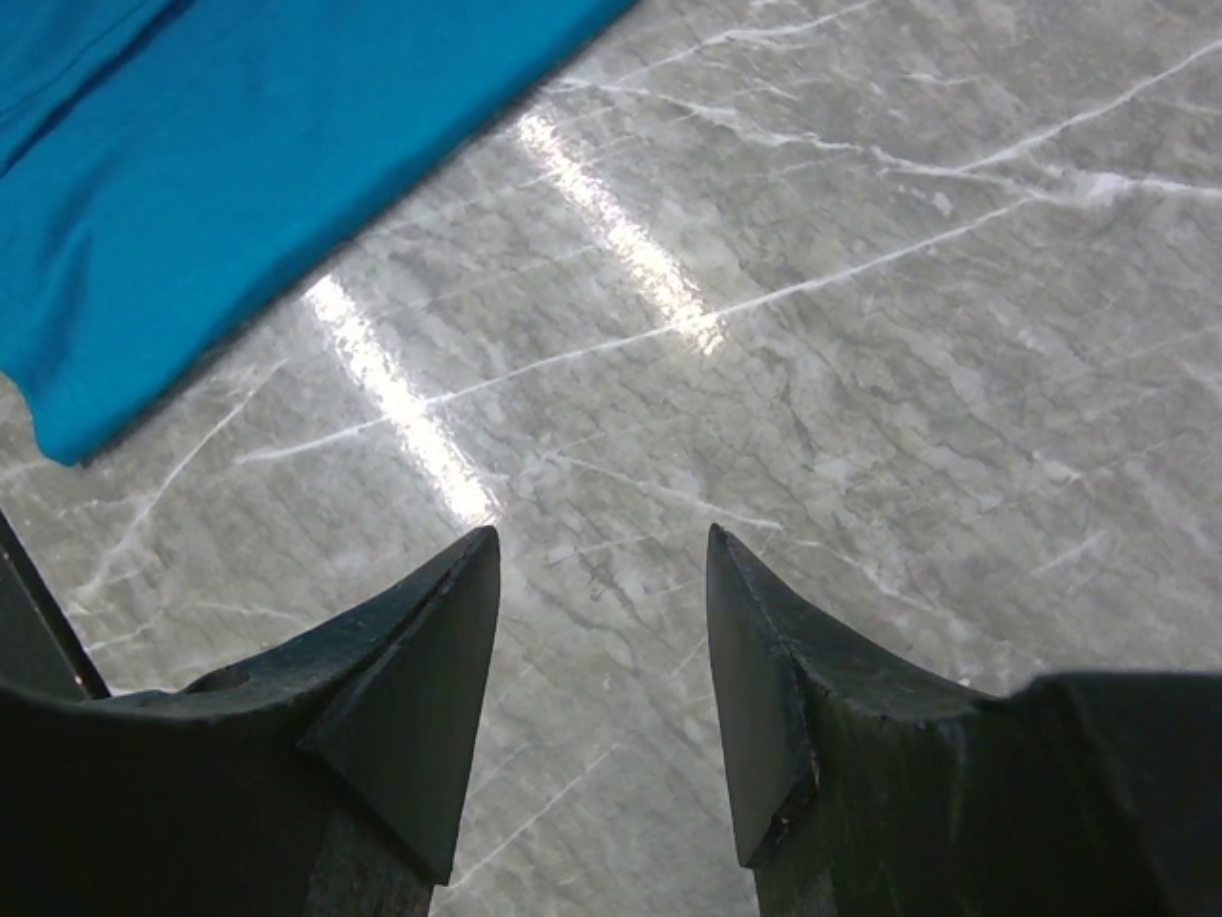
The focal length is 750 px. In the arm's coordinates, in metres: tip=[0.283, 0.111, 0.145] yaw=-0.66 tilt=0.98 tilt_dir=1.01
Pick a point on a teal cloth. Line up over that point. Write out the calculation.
Teal cloth: pixel (197, 144)
Spot straight below the gripper: (671, 538)
Gap right in the image: about -0.205 m
Gap up in the image: about 0.170 m
Image right, in the arm's axes = (cos(yaw), sin(yaw)) = (cos(-0.66), sin(-0.66)) = (0.790, -0.613)
Image up, in the arm's axes = (-sin(yaw), cos(yaw)) = (0.613, 0.790)
Move = gap right * image right + gap up * image up = -0.205 * (0.790, -0.613) + 0.170 * (0.613, 0.790) = (-0.058, 0.260) m
Target = tip + move = (0.283, 0.111) + (-0.058, 0.260) = (0.225, 0.371) m
Length of the move = sqrt((-0.058)^2 + 0.260^2) = 0.266 m
Already lined up (within 0.02 m)? 0.266 >= 0.02, so no
